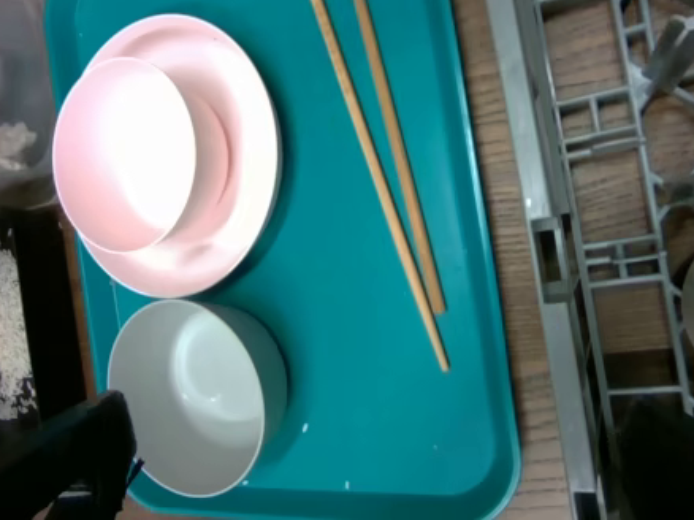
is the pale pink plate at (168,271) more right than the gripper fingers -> Nope
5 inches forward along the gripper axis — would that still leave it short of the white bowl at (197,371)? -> Yep
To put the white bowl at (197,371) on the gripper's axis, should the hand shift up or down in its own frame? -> Down
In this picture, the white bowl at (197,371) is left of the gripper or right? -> Left
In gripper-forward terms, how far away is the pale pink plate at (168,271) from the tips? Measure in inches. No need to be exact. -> Roughly 9 inches
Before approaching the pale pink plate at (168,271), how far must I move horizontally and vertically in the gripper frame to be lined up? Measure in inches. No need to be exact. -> Left 6 inches, then down 4 inches
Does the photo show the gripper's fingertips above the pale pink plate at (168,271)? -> Nope
